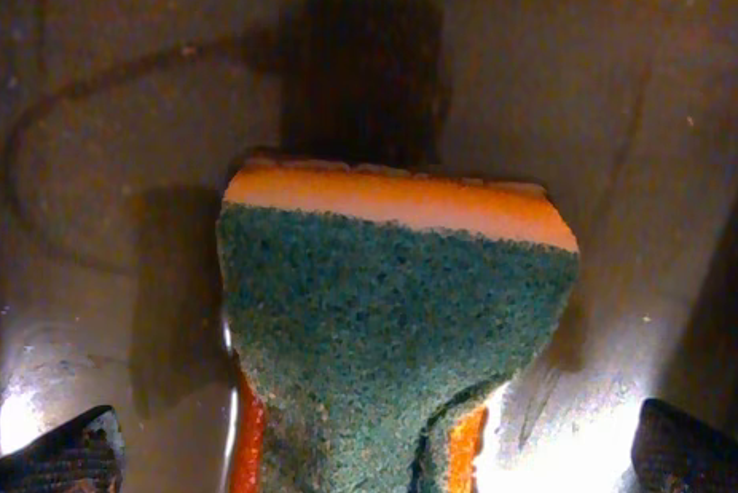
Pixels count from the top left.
Question: If the end effector should aim straight at the green-and-orange sponge, what in-plane move is needed in centimeters?
Answer: Right: 0.3 cm / up: 2.7 cm.

